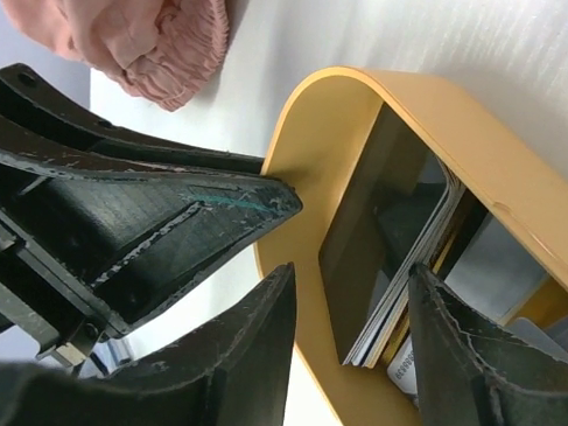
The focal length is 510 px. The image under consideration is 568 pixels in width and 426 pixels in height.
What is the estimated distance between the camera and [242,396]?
0.077 meters

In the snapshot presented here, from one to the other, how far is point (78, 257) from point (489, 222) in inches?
5.53

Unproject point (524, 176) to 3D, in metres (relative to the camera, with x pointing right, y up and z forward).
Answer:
(0.060, 0.009, 0.119)

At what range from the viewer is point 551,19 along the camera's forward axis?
0.129 m

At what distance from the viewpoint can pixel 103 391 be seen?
44mm

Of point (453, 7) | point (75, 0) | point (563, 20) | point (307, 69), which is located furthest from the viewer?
point (75, 0)

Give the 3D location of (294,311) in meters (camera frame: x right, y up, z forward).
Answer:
(0.003, -0.026, 0.135)

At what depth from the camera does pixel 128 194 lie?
184mm

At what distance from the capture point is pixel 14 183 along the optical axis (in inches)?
7.11

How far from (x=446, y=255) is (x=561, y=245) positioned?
48 mm

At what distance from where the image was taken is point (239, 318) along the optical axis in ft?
0.334

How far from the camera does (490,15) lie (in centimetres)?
14.6

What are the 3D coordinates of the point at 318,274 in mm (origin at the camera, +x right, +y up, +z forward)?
(15, -25, 205)

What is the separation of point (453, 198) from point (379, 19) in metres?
0.085

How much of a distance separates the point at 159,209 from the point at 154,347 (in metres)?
0.338

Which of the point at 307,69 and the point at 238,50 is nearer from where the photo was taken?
the point at 307,69

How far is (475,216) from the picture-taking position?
13.9 centimetres

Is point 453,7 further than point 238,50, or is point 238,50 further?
point 238,50

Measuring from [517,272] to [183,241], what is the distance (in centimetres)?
11.7

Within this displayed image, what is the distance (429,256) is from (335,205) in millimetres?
59

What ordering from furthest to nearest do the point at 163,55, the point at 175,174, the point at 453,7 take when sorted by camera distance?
the point at 163,55
the point at 175,174
the point at 453,7

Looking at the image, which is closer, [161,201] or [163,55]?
[161,201]

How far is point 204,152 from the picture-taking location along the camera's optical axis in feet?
0.663
